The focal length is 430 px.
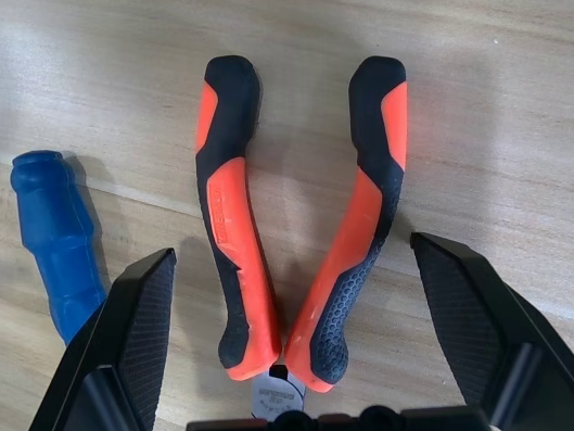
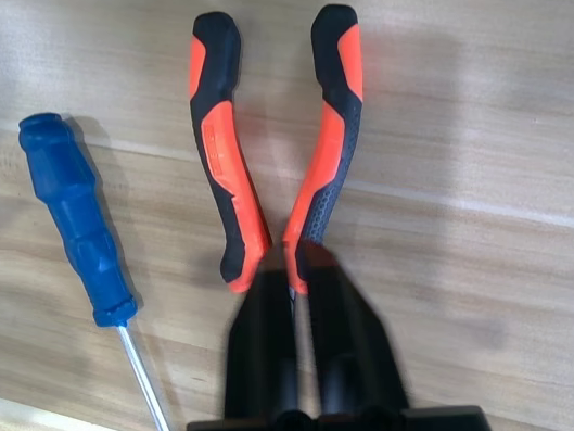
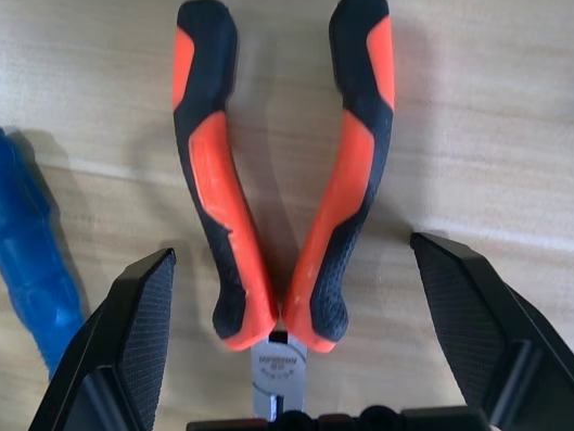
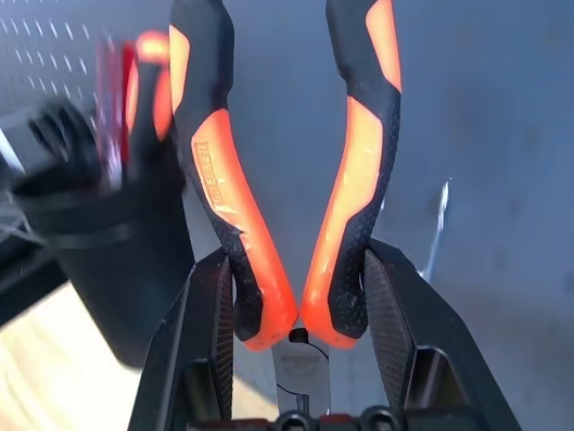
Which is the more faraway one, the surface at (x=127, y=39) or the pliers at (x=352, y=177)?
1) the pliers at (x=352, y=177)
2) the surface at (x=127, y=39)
2

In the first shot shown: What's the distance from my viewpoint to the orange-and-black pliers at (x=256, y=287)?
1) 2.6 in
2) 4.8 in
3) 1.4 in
2

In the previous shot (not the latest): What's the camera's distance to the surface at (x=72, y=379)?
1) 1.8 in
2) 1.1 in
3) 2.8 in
3

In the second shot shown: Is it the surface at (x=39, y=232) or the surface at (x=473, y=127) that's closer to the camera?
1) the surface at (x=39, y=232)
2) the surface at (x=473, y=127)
2

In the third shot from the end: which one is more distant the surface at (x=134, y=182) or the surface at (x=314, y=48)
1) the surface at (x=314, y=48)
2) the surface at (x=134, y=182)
2

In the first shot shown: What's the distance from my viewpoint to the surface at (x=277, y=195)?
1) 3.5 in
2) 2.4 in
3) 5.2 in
3

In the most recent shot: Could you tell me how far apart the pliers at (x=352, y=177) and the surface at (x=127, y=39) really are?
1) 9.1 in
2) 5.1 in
1

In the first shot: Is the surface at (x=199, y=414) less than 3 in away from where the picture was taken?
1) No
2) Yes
1

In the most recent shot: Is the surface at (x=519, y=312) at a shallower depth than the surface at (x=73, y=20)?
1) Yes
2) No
1

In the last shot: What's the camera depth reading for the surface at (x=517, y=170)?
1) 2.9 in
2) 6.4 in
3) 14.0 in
2

